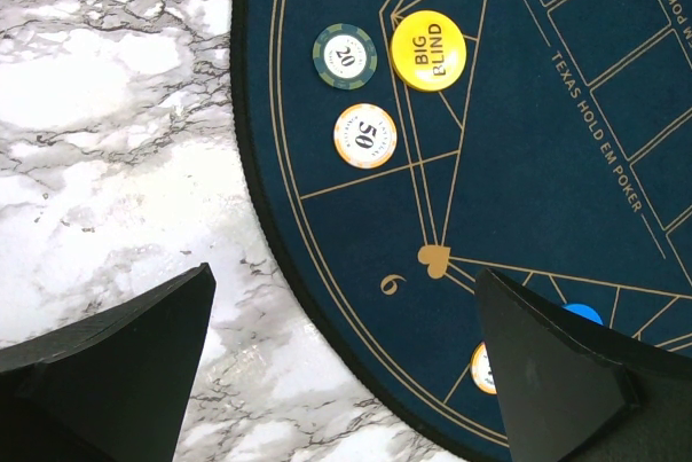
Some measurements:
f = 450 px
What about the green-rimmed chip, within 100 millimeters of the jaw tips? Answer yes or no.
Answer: No.
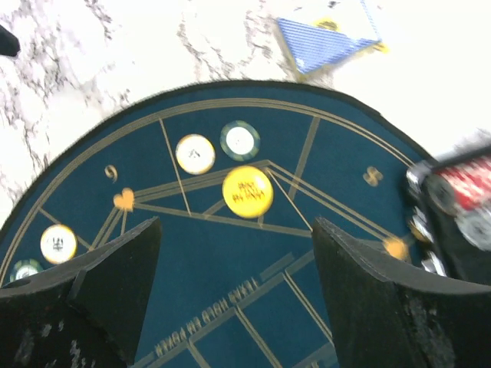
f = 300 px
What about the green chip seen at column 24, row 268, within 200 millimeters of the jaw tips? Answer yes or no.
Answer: No.
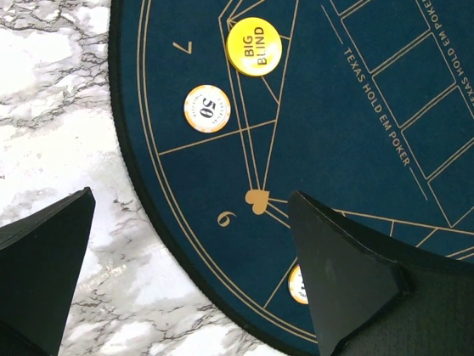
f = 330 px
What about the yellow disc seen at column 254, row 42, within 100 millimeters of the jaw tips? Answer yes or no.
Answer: No.
